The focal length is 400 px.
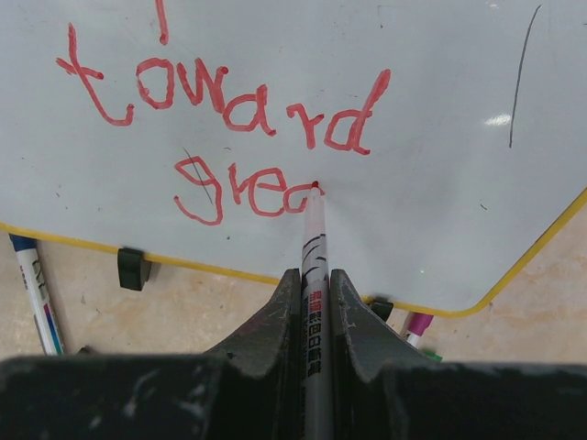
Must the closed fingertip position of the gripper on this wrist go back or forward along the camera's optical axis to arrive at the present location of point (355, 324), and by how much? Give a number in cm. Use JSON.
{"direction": "back", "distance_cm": 5.8}

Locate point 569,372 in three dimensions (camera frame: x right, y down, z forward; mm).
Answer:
(24, 14, 33)

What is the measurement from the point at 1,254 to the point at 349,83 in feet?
0.80

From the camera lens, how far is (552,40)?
133mm

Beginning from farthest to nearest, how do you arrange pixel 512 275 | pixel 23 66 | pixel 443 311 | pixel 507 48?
pixel 443 311
pixel 512 275
pixel 23 66
pixel 507 48

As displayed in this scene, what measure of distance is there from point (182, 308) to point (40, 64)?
16.1 centimetres

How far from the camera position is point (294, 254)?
0.738 feet

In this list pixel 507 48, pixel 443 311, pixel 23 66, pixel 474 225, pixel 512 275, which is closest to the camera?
pixel 507 48

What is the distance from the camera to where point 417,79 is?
0.485 feet

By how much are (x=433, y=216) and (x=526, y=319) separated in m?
0.15

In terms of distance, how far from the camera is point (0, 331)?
263 mm

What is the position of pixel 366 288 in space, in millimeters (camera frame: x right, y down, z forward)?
(45, 42, 239)

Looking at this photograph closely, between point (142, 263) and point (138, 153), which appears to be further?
point (142, 263)

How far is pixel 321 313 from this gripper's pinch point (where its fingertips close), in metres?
0.04

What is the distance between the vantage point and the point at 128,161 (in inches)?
7.53

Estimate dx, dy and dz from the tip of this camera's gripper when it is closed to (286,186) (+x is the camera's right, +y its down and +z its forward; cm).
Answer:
(-1.3, -3.7, 4.3)

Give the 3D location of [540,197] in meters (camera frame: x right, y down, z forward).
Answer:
(0.118, -0.011, 0.179)

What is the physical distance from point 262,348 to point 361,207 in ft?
0.42

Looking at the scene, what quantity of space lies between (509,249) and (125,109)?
20.0cm

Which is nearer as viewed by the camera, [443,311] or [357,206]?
[357,206]

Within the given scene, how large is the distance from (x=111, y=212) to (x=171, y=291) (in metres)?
0.08

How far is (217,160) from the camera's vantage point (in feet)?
0.61

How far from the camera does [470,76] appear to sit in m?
0.14

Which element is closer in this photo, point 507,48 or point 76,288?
point 507,48

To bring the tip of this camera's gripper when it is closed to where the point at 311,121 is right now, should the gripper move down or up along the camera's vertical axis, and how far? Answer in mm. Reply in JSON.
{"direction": "up", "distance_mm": 62}

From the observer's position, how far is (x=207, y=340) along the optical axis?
0.882ft

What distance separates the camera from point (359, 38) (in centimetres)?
14.1
